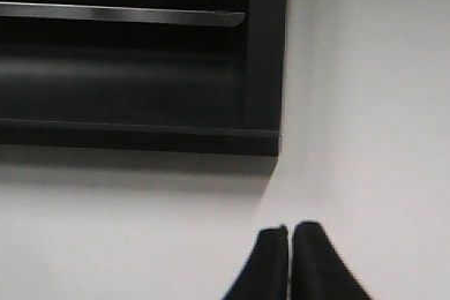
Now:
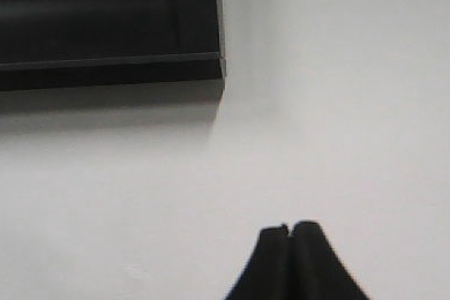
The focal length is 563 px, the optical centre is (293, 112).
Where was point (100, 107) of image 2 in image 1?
[156, 170]
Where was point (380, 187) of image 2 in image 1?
[424, 282]
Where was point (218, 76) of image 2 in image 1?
[274, 153]
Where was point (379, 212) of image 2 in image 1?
out of view
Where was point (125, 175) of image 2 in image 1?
[170, 240]
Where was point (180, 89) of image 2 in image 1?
[234, 160]
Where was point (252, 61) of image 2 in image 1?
[307, 140]
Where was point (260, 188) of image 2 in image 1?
hidden
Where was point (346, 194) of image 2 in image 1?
[389, 285]
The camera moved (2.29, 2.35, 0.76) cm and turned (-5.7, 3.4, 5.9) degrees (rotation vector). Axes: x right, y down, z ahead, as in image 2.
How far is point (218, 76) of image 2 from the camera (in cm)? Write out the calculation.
Same point in image 1: (274, 153)
Lens distortion: small
Without the rotation = (274, 153) rotated by (5.7, -3.4, -5.9) degrees = (242, 101)
Disparity in y = 101 - 76 = 25 px
Pixels from centre = 101 - 112 = -11 px
Depth = (focal length · move down - pixels from centre · move ahead) / disparity = (563 · 2.35 - (-11) · 0.76) / 25 = (1323.05 - (-8.36)) / 25 = 1331.41 / 25 = 53.3 cm
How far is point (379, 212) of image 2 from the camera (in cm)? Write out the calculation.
Same point in image 1: out of view, so can't triangulate
Depth ≈ 61.6 cm
